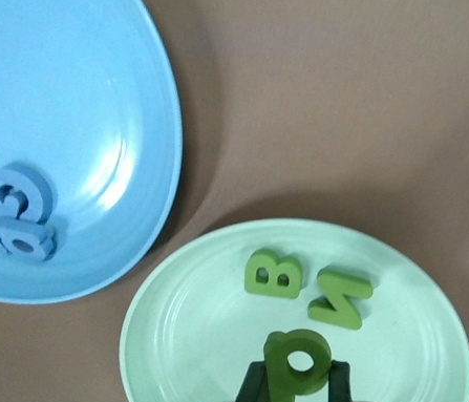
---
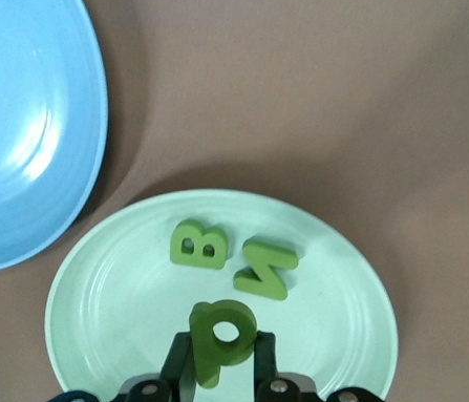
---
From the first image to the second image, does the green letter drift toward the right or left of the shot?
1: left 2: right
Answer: 1
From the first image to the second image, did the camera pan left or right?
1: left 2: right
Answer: 2
